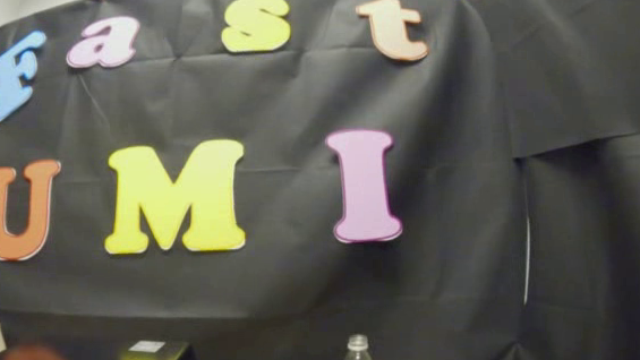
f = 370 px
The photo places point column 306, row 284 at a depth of 79.4 centimeters.
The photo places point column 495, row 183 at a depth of 89.7 centimeters.
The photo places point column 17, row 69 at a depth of 83.5 centimeters.
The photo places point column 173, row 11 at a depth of 94.0 centimeters.
